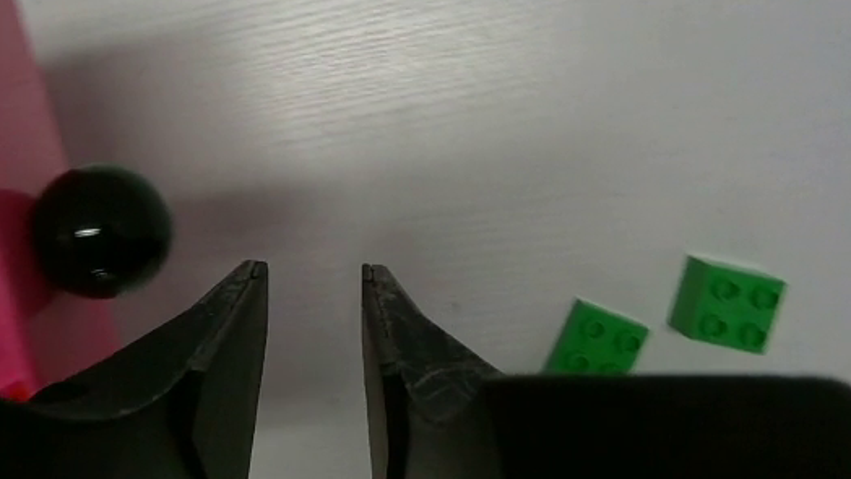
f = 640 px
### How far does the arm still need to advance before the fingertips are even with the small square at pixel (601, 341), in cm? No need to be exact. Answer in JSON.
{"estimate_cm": 4}

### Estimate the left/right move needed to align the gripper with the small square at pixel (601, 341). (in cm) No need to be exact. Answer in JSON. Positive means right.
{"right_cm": 12}

